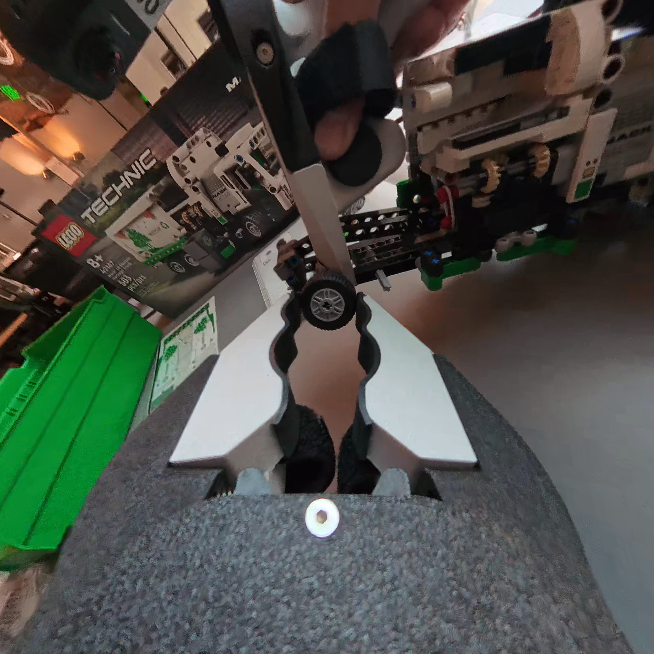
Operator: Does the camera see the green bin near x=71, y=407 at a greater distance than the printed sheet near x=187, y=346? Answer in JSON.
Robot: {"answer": false}
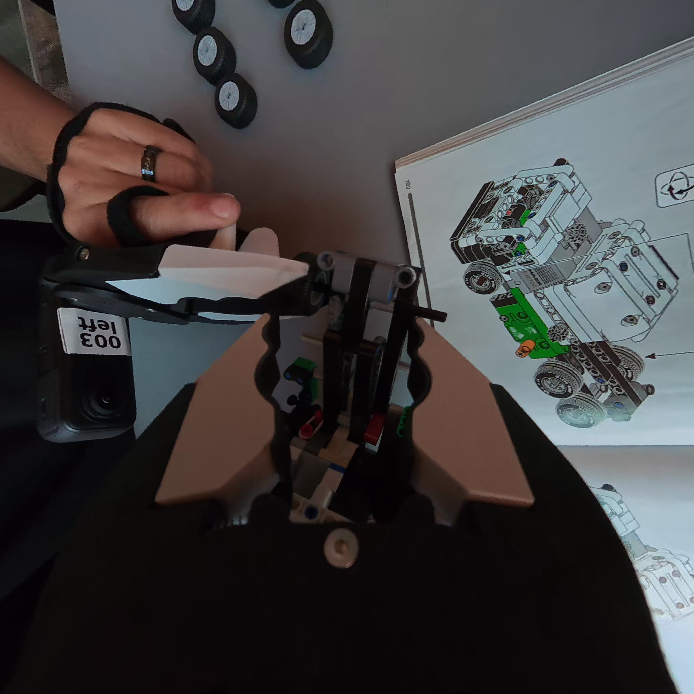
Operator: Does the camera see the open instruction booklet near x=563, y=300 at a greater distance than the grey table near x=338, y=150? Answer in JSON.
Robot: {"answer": false}
